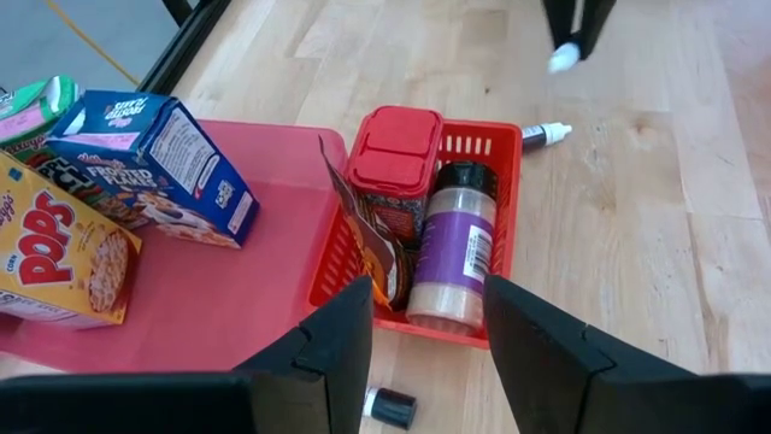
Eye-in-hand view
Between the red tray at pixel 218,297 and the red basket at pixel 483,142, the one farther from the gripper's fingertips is the red tray.
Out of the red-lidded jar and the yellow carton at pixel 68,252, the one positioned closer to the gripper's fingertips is the red-lidded jar.
